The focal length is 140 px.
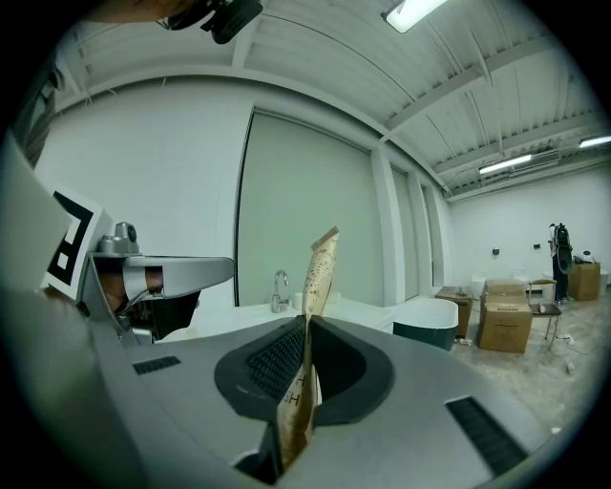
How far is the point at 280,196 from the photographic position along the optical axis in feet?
3.762

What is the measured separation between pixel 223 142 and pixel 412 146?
284.5 centimetres

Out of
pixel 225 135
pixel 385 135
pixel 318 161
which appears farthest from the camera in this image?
pixel 385 135

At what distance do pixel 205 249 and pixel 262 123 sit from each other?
1290 mm

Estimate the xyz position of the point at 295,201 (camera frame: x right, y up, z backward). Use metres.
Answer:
(-0.095, 0.369, -1.204)

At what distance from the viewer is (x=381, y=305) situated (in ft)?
5.180

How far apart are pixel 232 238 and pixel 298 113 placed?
1.523 metres

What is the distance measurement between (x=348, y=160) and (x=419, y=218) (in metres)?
1.594

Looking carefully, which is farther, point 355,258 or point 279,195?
point 355,258

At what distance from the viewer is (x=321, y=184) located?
135.1 cm

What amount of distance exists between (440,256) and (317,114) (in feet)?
10.385

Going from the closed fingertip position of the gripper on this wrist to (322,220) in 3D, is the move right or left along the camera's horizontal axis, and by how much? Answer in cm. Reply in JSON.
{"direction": "right", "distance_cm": 15.1}

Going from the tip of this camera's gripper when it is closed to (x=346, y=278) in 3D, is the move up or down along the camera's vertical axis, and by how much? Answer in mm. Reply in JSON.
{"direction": "down", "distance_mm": 284}

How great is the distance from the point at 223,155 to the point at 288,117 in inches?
36.90

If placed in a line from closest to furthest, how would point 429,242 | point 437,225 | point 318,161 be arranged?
point 318,161 → point 429,242 → point 437,225

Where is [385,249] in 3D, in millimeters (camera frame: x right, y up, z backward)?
(963, -71, -1636)

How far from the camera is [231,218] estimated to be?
90.2 cm

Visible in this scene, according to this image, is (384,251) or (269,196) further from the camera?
(384,251)

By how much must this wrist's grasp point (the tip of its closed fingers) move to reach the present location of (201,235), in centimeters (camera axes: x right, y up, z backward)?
(-66.1, 10.8, -69.7)

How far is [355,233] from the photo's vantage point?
1.478 m

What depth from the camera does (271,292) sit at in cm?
103.0

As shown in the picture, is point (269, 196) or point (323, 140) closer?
point (269, 196)

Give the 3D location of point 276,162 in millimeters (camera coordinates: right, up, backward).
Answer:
(-267, 720, -1166)

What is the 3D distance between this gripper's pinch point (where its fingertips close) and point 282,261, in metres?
1.009

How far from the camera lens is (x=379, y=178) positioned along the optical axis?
1693 mm

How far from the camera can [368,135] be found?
1.581 meters

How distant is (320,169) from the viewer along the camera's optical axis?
1372 mm
